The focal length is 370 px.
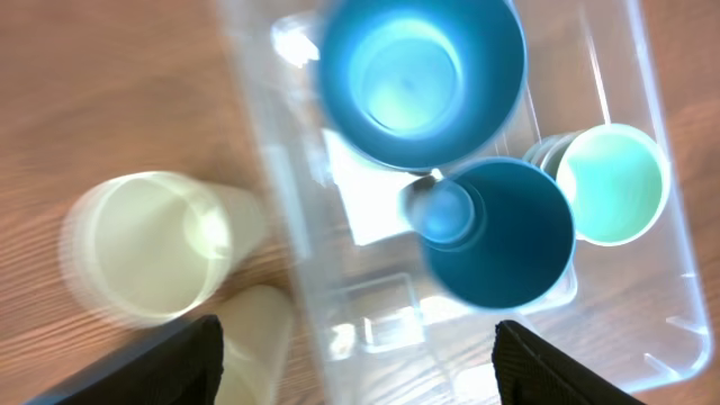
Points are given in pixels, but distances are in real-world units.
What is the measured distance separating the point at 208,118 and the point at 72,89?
0.480 feet

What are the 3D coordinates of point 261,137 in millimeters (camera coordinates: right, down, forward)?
(-105, -69, 384)

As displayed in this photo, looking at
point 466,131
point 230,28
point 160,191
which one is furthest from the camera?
point 230,28

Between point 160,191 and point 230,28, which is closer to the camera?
point 160,191

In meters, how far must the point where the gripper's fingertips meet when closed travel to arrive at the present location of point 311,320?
0.317

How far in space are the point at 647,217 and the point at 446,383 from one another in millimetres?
263

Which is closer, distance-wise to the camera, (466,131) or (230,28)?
(466,131)

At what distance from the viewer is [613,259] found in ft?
1.294

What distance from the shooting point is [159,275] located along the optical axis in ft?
0.804

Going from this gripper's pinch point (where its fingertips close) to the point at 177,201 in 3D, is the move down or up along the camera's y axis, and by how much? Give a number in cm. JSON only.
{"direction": "up", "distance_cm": 3.5}

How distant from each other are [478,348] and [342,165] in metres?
0.247

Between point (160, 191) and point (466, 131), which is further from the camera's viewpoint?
point (466, 131)

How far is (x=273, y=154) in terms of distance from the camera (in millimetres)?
385

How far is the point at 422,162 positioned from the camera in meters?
0.308

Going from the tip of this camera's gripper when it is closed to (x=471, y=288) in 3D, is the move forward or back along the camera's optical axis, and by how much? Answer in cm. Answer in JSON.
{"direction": "forward", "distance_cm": 14.1}

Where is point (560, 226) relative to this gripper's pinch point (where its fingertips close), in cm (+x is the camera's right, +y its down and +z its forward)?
(12.4, -2.0, 12.9)

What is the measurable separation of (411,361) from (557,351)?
352 mm

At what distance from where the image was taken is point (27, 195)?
38.4 cm

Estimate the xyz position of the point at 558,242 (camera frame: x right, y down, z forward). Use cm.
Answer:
(12.3, 2.4, 22.7)

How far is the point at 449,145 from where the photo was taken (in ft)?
1.091

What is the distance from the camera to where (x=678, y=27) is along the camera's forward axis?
0.383 meters

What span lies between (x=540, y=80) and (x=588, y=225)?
188 mm

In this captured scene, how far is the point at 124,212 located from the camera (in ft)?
0.766

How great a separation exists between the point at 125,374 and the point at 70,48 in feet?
1.481

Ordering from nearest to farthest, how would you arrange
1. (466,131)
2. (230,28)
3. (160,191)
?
1. (160,191)
2. (466,131)
3. (230,28)

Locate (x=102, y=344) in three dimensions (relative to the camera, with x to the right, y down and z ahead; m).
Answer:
(-0.282, 0.153, 0.393)

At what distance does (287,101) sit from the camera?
381 mm
